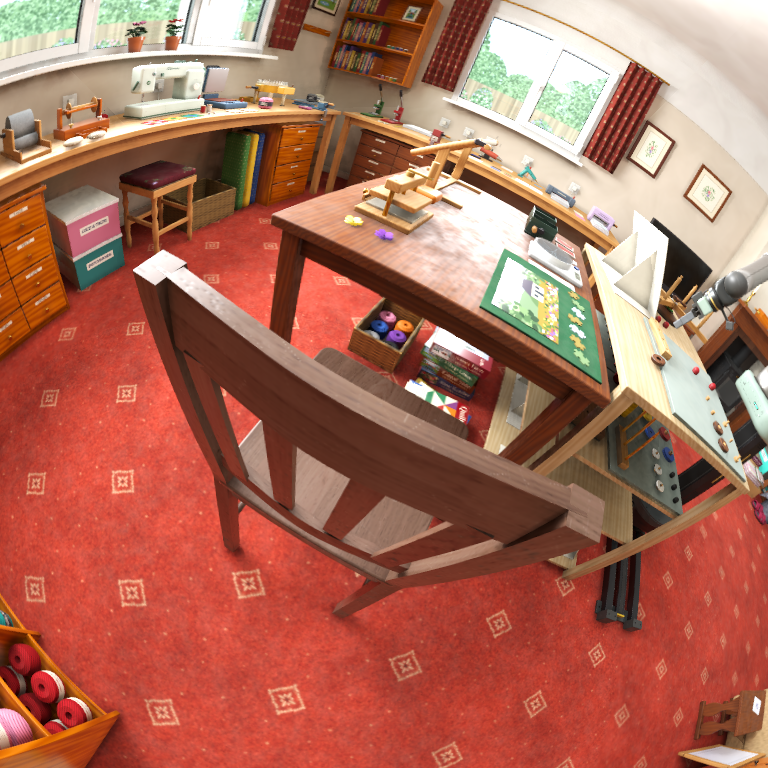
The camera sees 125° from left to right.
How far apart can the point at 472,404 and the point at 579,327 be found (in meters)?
0.874

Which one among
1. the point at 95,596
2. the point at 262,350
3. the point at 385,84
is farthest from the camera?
the point at 385,84

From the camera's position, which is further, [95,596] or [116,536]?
[116,536]

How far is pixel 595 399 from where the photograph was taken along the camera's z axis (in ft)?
2.017

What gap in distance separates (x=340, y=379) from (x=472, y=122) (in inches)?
125.94

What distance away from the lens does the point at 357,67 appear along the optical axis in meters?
2.209

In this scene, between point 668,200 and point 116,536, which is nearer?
point 116,536

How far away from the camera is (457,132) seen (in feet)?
8.139

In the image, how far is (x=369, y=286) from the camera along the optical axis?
0.725 meters

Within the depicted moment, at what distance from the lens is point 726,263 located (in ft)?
6.508

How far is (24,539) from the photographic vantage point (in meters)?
0.609

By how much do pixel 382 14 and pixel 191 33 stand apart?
175.9cm

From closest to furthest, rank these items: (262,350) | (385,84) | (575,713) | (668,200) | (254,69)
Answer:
1. (262,350)
2. (575,713)
3. (254,69)
4. (668,200)
5. (385,84)

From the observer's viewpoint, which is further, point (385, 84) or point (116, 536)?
point (385, 84)

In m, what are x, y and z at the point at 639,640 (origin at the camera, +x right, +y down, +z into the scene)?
(1.135, 1.139, 0.974)

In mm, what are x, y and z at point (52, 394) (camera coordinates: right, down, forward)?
(-1282, 41, 937)

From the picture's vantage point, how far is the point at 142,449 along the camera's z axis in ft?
3.202

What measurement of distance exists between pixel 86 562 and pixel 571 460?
1589 millimetres

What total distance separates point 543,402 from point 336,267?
0.910 m

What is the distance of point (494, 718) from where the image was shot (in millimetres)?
719

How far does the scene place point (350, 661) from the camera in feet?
2.552

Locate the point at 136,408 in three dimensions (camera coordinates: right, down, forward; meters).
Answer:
(-0.893, 0.088, 1.055)

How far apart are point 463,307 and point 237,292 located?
1338 mm
